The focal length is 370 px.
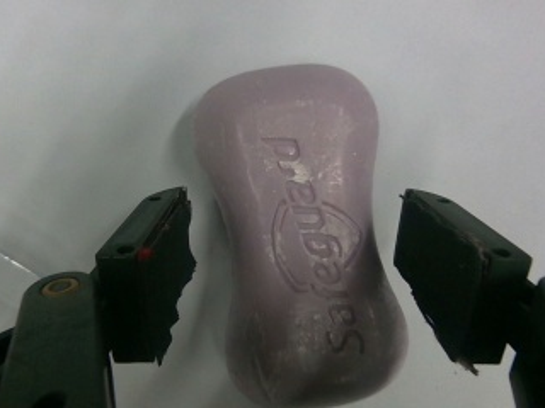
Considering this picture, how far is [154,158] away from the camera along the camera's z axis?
0.118 metres

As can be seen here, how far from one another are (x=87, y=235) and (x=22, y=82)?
0.053m

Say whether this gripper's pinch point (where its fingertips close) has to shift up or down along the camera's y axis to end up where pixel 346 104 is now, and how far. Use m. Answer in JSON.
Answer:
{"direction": "up", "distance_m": 0.033}

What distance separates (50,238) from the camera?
115mm

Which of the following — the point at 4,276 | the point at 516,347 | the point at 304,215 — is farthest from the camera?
the point at 4,276

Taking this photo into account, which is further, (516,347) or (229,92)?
(229,92)

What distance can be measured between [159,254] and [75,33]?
86mm

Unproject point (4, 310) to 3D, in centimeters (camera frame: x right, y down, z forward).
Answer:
(-8.6, 3.4, 11.4)

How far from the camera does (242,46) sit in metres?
0.120

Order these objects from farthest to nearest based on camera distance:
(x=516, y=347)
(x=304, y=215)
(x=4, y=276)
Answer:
(x=4, y=276) → (x=304, y=215) → (x=516, y=347)

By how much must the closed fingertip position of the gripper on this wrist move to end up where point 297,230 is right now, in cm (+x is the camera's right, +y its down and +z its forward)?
(0.0, -0.1, -2.2)

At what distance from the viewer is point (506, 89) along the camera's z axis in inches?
5.07

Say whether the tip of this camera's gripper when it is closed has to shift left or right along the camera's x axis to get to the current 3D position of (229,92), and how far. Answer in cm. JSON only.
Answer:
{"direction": "left", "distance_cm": 1.7}

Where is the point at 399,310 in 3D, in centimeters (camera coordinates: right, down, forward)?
(3.0, 2.6, 9.0)

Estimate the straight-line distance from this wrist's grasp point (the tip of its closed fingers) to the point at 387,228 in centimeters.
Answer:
3.5

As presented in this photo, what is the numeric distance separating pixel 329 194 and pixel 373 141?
21 millimetres

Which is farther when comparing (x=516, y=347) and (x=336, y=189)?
(x=336, y=189)

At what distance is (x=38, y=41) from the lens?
0.374 feet

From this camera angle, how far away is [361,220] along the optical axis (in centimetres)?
9.5

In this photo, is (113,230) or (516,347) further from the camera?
(113,230)

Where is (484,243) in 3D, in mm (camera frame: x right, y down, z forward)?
(40, 8, 71)

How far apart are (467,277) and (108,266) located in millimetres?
68

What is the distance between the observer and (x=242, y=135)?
91 millimetres

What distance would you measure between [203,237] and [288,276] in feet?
0.130

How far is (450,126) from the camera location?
0.416 feet

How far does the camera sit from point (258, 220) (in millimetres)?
92
